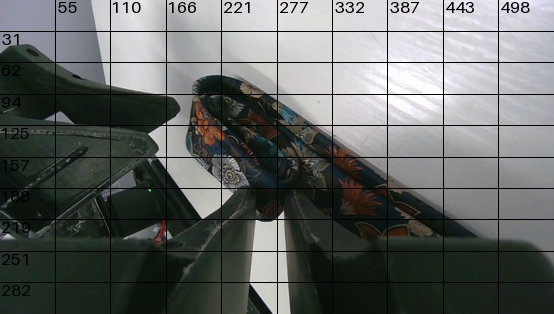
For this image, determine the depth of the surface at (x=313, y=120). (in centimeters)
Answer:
15.5 cm
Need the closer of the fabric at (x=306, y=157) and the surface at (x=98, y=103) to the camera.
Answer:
The fabric at (x=306, y=157)
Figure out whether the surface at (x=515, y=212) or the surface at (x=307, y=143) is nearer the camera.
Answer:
The surface at (x=515, y=212)
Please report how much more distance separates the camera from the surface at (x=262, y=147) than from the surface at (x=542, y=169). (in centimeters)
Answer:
6.1 cm
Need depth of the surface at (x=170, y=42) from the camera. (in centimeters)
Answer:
26.1 cm
